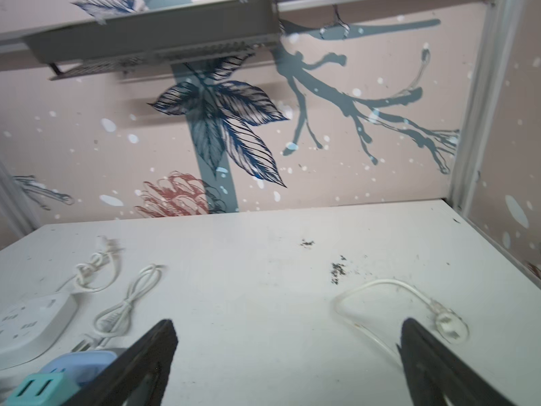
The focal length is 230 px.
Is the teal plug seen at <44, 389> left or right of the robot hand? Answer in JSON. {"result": "left"}
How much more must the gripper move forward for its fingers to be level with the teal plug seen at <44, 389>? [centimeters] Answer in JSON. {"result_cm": 5.4}
